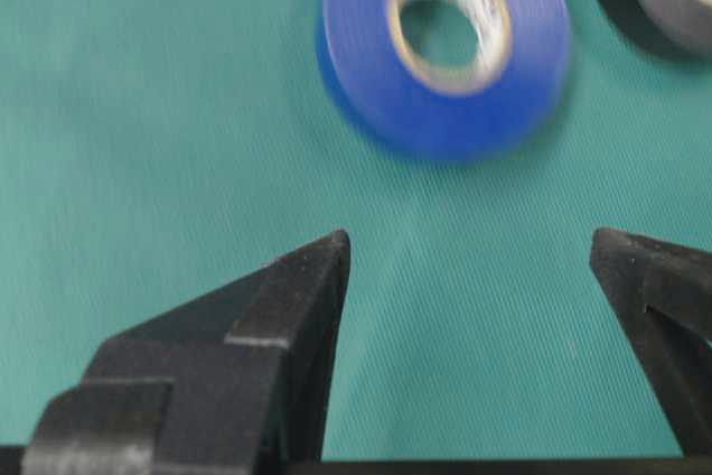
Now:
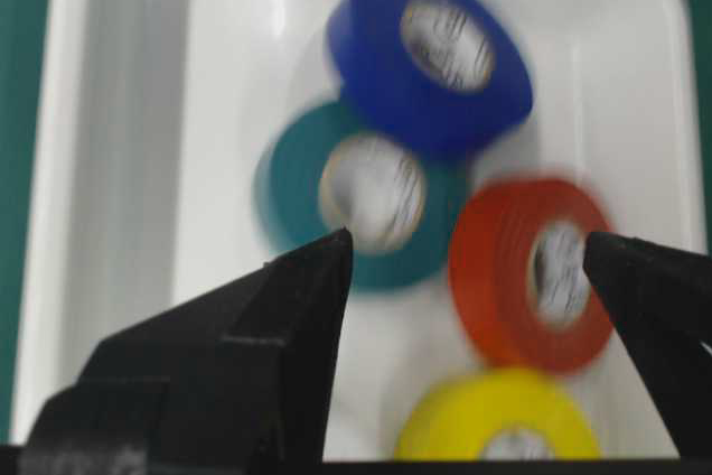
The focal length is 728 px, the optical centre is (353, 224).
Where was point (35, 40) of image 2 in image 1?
out of view
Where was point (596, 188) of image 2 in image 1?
out of view
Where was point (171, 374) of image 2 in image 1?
on the gripper
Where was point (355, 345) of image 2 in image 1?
out of view
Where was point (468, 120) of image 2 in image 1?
out of view
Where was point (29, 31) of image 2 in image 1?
out of view
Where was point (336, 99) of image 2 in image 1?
out of view
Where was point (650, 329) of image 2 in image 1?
on the gripper
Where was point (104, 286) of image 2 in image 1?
out of view
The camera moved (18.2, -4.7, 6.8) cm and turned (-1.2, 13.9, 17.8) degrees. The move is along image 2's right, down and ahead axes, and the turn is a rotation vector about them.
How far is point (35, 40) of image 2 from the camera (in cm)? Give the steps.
Match in image 1: out of view, so can't triangulate
Estimated depth ≈ 22.3 cm
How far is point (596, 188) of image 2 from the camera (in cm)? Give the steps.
Match in image 1: out of view, so can't triangulate
Estimated depth ≈ 29.2 cm
